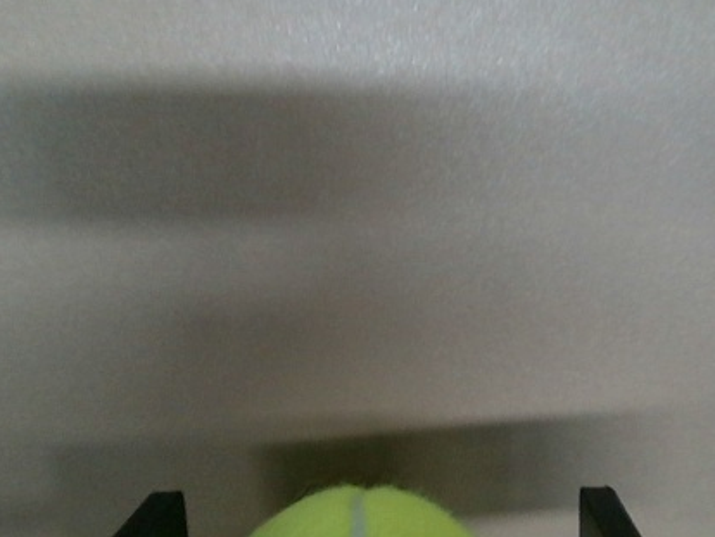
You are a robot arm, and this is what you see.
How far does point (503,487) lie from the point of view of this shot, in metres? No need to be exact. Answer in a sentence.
Along the camera's viewing axis, point (503,487) is 0.17 metres out.
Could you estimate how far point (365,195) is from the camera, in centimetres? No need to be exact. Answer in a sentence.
Measured from the camera, point (365,195) is 15 centimetres away.
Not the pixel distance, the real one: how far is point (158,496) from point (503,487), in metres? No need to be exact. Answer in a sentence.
The vector from point (158,496) to point (503,487) has a length of 0.08 metres.
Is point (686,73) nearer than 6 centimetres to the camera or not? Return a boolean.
false
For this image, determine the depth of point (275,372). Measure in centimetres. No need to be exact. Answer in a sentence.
Point (275,372) appears at a camera distance of 16 centimetres.
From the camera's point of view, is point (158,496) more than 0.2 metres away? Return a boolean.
false
